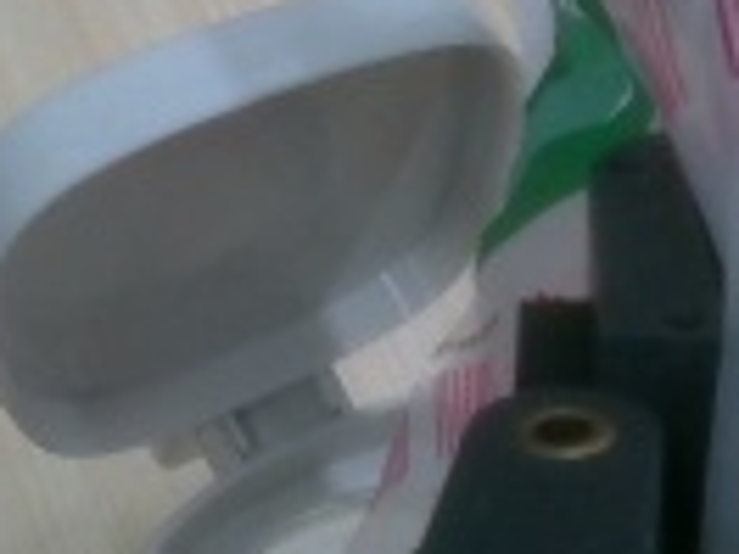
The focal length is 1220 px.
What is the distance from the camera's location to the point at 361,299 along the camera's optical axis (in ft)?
0.64

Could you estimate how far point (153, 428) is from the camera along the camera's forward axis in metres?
0.19

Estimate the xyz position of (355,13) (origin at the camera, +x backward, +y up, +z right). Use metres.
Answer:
(-0.139, 0.030, -0.001)

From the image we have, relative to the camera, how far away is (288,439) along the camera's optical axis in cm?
19.4

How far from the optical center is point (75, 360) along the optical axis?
165 mm

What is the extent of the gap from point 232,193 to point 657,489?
9.1cm

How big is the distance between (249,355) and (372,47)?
67mm

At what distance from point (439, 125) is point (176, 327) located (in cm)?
4.5

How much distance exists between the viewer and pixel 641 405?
7.8 cm

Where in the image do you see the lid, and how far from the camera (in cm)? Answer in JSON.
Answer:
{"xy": [232, 209], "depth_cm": 15.3}

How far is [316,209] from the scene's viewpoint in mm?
165

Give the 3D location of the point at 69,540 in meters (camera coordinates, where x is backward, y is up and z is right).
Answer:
(-0.288, -0.056, -0.063)

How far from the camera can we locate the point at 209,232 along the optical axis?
0.508ft

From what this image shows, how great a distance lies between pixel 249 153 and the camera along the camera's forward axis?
0.14 meters
